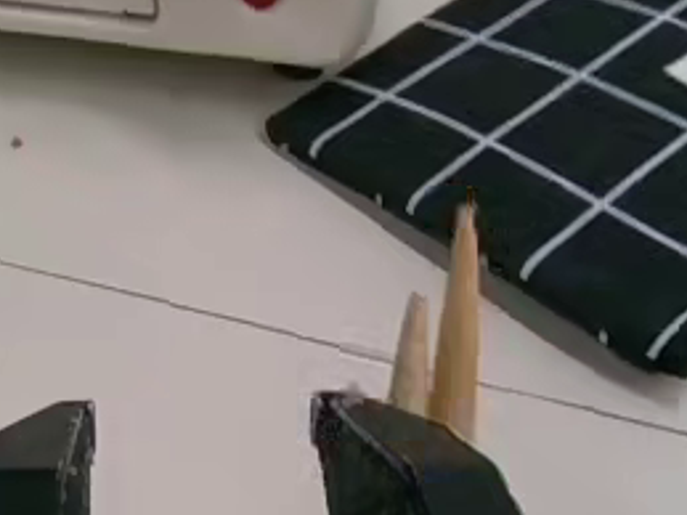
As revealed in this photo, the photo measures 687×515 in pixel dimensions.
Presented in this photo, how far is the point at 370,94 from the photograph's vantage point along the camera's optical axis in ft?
1.068

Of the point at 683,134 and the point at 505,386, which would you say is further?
the point at 683,134

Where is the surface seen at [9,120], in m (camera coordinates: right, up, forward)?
(-0.103, 0.042, 0.317)

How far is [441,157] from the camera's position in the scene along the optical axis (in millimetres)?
304

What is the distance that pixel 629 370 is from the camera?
271mm

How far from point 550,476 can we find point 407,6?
0.634 feet

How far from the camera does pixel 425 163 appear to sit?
11.89 inches

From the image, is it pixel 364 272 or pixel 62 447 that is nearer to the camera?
pixel 62 447

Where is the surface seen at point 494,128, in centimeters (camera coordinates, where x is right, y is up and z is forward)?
(4.1, 3.5, 31.3)

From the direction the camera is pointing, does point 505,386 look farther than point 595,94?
No

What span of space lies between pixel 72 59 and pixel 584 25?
0.163m

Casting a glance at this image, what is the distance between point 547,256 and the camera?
279 millimetres

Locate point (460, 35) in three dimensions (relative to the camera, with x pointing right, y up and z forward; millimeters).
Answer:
(35, 69, 351)

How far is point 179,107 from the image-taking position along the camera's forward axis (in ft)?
1.075

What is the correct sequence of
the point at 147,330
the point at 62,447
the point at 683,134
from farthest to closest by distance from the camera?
the point at 683,134
the point at 147,330
the point at 62,447

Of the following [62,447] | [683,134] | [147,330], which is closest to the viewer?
[62,447]

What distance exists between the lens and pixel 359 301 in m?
0.278

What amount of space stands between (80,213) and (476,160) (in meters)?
0.110

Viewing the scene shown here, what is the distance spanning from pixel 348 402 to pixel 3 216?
211mm

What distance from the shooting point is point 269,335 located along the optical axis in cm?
26.6

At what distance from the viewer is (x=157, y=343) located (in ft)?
0.852

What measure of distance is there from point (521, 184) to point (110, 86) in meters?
0.130

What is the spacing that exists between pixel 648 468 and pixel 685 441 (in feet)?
0.044
